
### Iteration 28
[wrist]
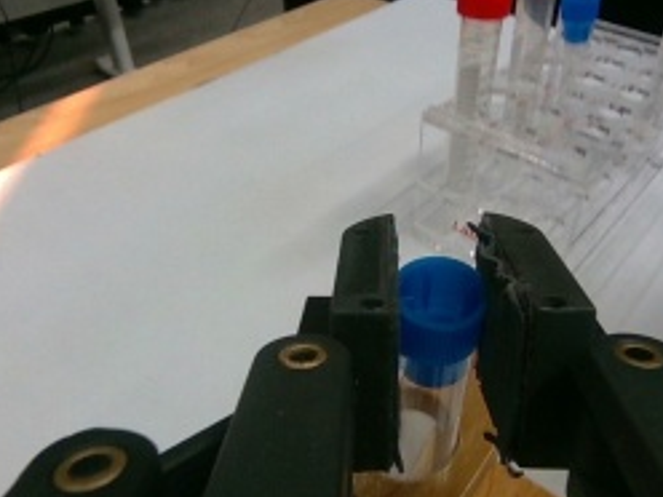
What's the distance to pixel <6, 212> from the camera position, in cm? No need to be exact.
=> Around 33 cm
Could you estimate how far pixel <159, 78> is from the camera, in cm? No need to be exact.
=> Around 49 cm
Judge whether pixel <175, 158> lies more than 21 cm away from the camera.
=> Yep
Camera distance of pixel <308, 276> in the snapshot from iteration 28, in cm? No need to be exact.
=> Around 28 cm
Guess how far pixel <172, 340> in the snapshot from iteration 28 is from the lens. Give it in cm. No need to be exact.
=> Around 26 cm

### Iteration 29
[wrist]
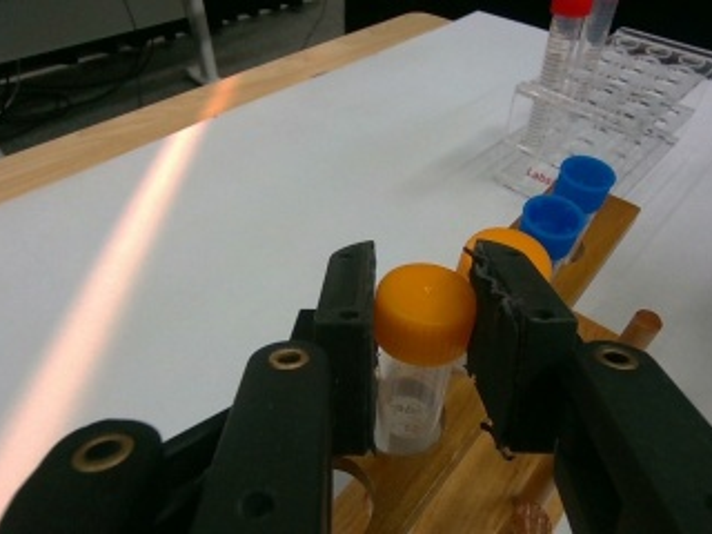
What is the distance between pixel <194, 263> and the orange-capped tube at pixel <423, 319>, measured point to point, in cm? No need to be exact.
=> Around 23 cm
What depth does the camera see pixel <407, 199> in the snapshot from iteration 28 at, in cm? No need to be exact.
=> Around 33 cm
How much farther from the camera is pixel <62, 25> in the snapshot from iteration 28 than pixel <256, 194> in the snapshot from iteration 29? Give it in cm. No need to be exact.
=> 176 cm
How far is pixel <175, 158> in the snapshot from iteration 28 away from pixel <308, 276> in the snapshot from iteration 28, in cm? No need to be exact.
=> Around 13 cm
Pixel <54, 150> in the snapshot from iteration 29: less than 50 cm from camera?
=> Yep
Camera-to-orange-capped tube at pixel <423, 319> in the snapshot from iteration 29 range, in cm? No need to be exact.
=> Around 8 cm
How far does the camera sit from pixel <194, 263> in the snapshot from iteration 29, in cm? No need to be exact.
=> Around 29 cm
